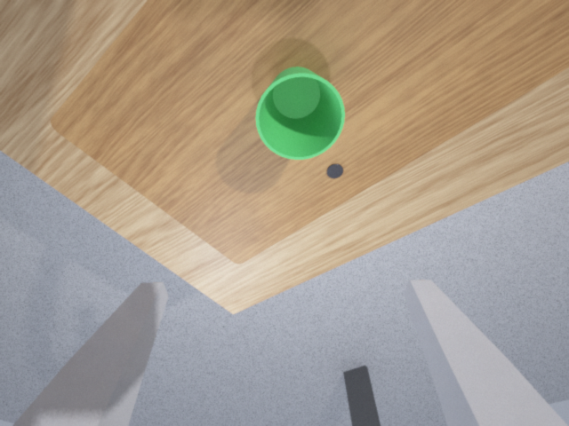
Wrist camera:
**Where along the depth axis is the cup at column 300, row 114, counting from the camera (m)? Leave out the unit.**
0.37

**From where the camera sits, does point column 508, row 192 lie nearer than point column 185, row 158? Write 1 for yes and 0 for no.**
0

**What's the front-to-back distance from the coin at column 334, row 170 to point column 62, row 270, relative to the camera (m)? Leave out the unit.**
1.43

